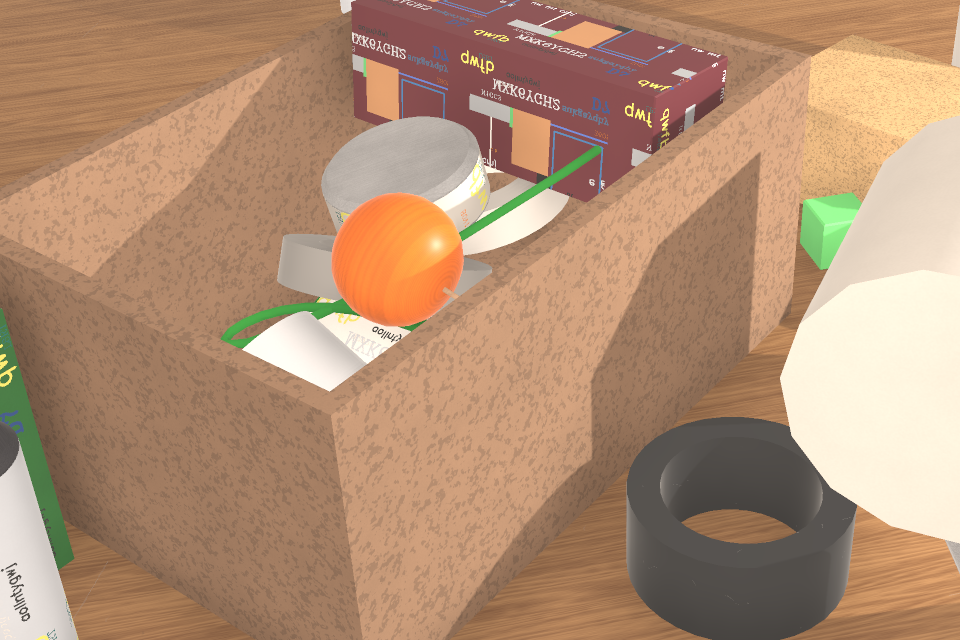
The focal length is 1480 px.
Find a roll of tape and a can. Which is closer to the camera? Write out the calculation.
Roll of tape: pixel (730, 573), depth ≈ 65.9 cm
Can: pixel (410, 167), depth ≈ 75.8 cm
Depths: 65.9 < 75.8
Closer: roll of tape
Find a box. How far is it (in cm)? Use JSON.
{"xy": [532, 83], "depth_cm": 78.0}
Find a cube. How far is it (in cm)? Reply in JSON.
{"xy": [827, 225], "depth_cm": 91.5}
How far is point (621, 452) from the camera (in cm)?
77.5
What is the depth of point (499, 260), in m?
0.959
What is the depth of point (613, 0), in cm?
130.5
